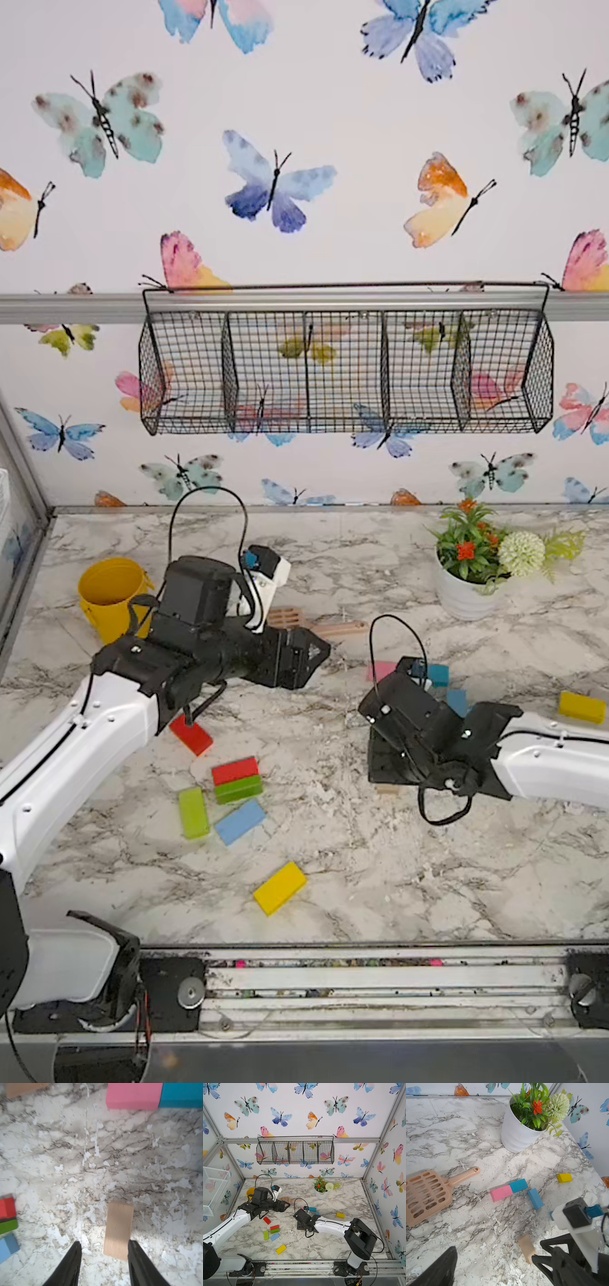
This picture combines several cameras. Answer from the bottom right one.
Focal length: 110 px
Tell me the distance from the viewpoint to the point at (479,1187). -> 0.310 m
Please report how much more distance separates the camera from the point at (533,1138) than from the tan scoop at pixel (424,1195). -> 0.101 m
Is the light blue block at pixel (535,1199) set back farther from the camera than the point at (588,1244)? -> yep
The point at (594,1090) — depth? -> 0.559 m
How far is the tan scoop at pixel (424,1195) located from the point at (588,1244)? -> 0.305 m
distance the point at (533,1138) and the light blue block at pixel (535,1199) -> 0.168 m
